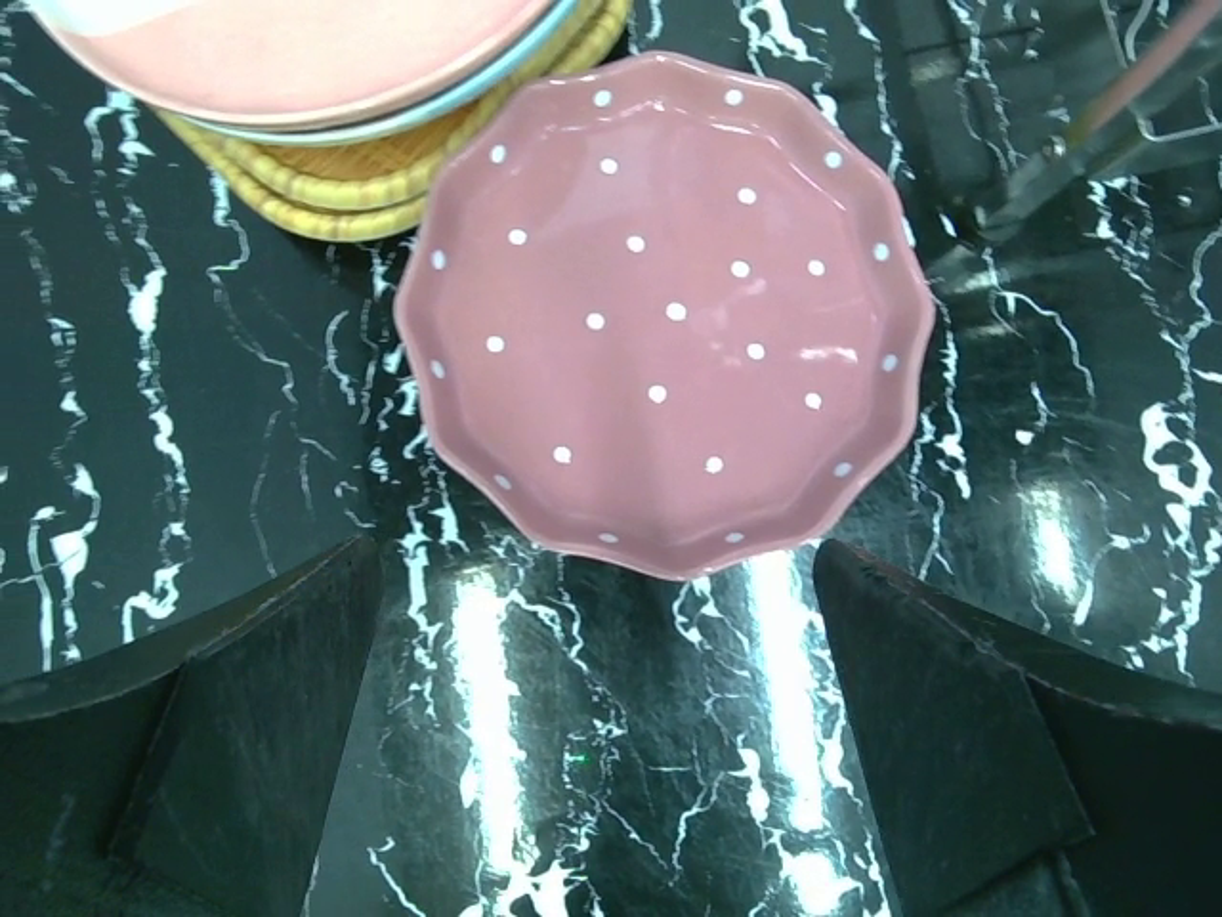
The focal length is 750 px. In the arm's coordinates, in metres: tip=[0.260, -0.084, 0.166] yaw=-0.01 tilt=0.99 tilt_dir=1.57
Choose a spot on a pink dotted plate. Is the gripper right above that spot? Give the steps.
Pink dotted plate: at (663, 306)
Where the gripper would land: (609, 559)
Error right in the image ≈ 0.019 m
Error up in the image ≈ 0.096 m
Image right, in the arm's axes = (cos(yaw), sin(yaw)) = (cos(-0.01), sin(-0.01)) = (1.000, -0.010)
Image up, in the arm's axes = (-sin(yaw), cos(yaw)) = (0.010, 1.000)
Move = error right × image right + error up × image up = 0.019 × (1.000, -0.010) + 0.096 × (0.010, 1.000) = (0.020, 0.096) m
Goal = tip + move = (0.260, -0.084) + (0.020, 0.096) = (0.280, 0.012) m
Length of the move = √(0.020² + 0.096²) = 0.098 m
Lined up (within 0.02 m)? 0.098 ≥ 0.02, so no
